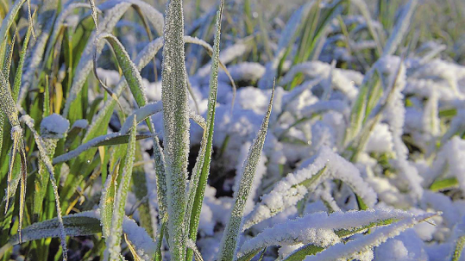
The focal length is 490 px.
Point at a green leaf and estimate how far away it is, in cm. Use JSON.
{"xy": [54, 232], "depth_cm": 27.5}
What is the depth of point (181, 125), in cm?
22.8
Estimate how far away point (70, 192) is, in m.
0.327
